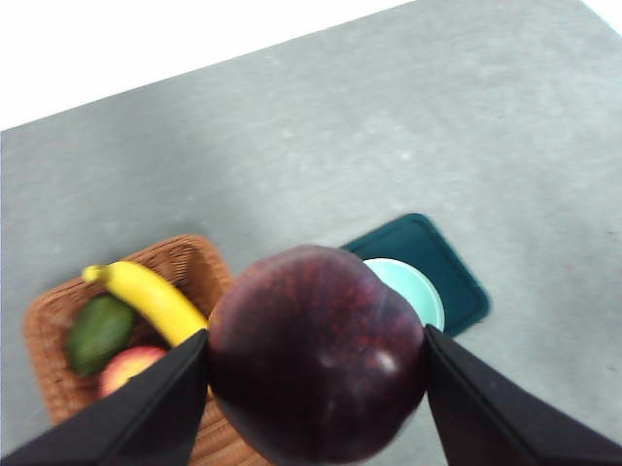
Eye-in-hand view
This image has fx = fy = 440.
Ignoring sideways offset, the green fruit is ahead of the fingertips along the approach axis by 0.262 m.
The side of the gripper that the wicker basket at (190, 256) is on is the left.
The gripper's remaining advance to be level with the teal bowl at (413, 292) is 0.351 m.
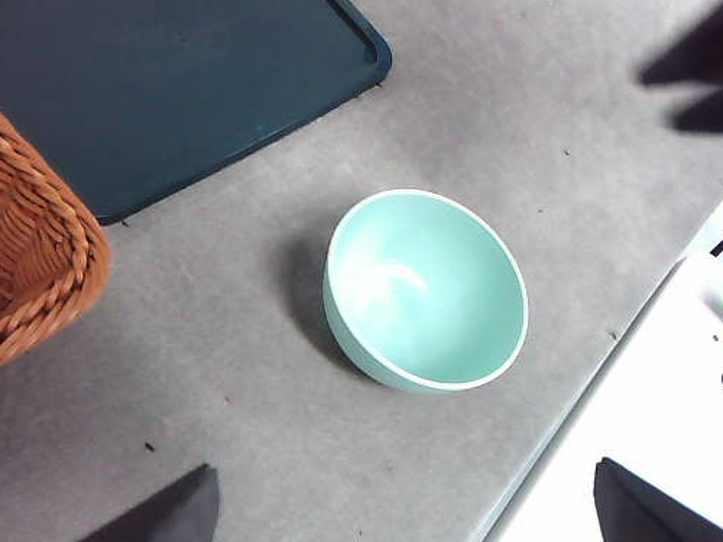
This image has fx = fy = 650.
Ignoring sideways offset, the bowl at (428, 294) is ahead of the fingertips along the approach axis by 0.291 m.
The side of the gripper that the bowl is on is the right.
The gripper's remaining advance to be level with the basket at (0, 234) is 0.185 m.
